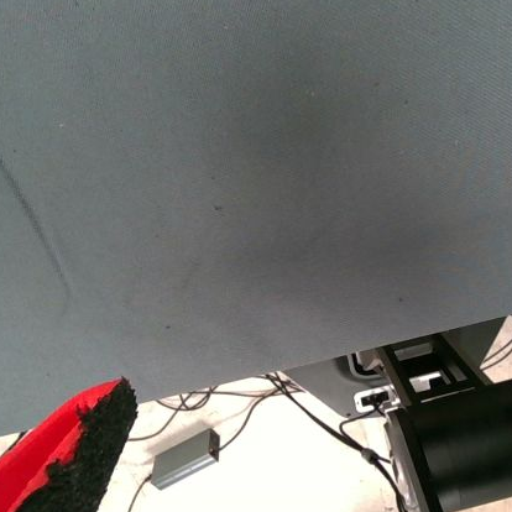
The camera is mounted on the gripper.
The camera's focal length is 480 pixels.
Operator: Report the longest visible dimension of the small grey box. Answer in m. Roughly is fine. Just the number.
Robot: 0.2
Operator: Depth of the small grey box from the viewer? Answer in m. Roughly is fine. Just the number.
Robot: 1.4
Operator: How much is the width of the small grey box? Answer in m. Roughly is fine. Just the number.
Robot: 0.1
